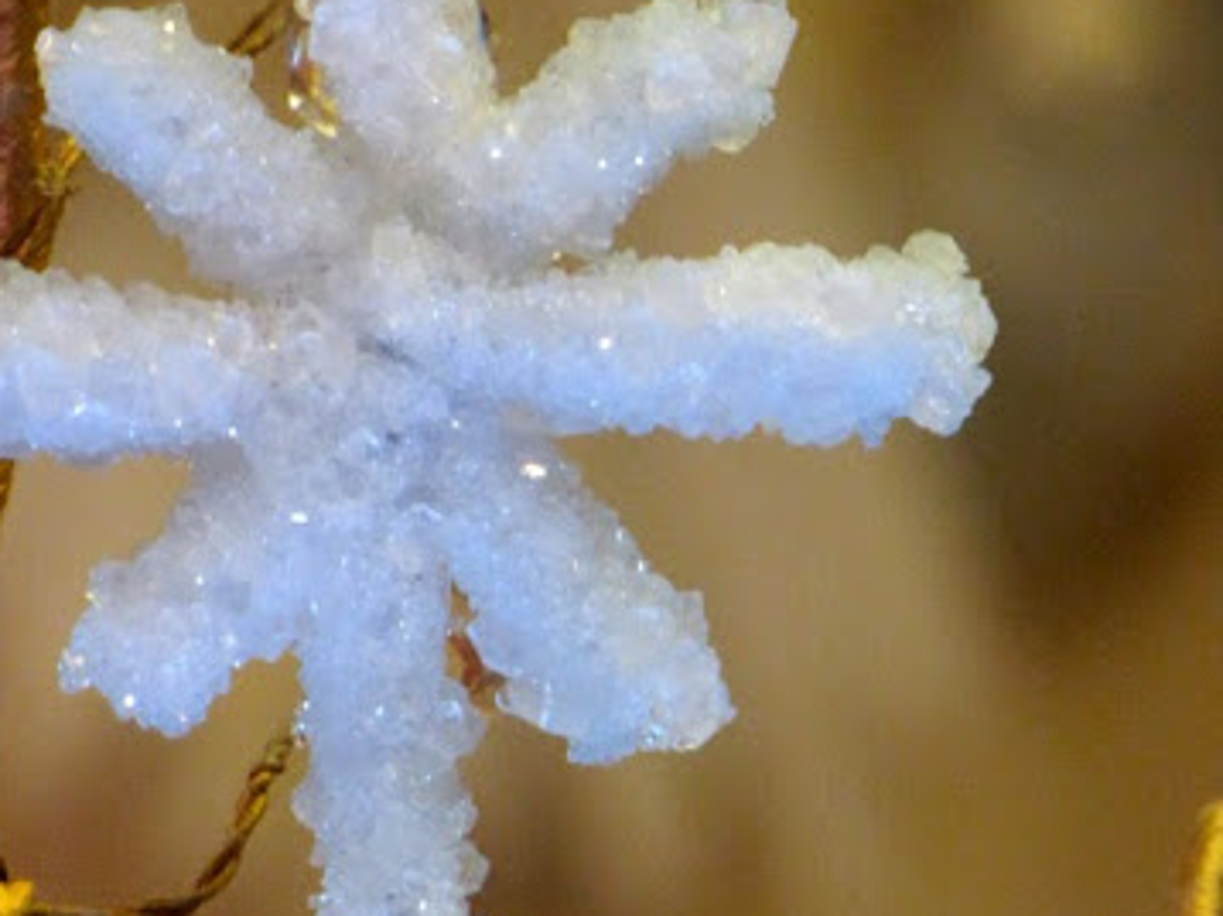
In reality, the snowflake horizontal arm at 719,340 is 0.010 m wide.
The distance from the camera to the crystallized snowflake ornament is 0.245 m.
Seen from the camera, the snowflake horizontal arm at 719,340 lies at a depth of 0.244 m.
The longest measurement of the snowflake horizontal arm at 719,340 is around 0.033 m.
